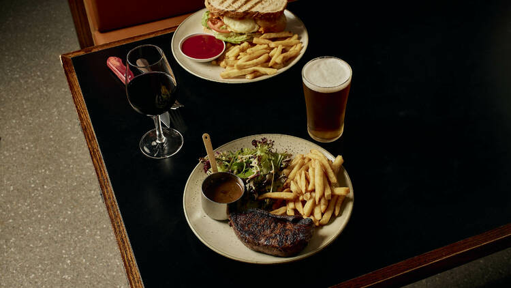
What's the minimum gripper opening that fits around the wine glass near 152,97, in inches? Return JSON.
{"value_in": 3.0}
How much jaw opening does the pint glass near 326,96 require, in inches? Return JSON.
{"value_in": 2.7}
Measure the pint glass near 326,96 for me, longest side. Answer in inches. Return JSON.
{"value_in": 5.4}
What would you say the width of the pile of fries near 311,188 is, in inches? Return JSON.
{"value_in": 5.0}
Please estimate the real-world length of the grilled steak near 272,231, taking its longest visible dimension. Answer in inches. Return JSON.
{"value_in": 4.7}
